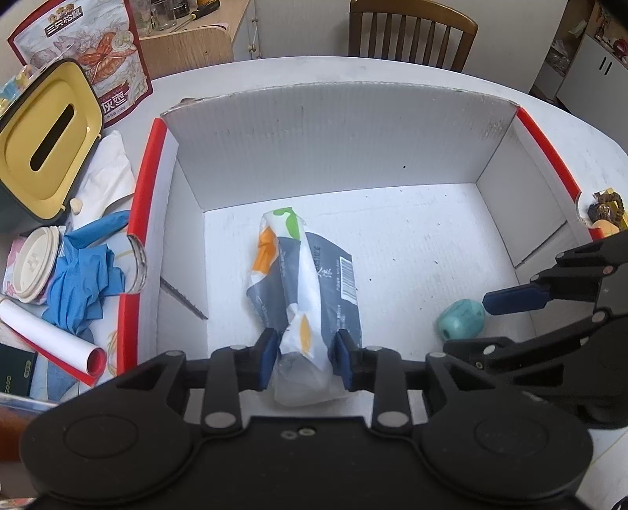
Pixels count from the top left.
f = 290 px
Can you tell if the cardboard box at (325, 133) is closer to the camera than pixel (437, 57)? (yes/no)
Yes.
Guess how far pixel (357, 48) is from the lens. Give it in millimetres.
Close to 753 millimetres.
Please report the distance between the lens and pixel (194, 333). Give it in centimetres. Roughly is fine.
Roughly 17 centimetres.
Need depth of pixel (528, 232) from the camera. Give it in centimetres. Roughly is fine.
I'd estimate 19 centimetres.
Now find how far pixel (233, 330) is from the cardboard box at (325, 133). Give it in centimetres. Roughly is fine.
Looks like 15 centimetres.
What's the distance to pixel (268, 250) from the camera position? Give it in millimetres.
I'd say 170 millimetres.
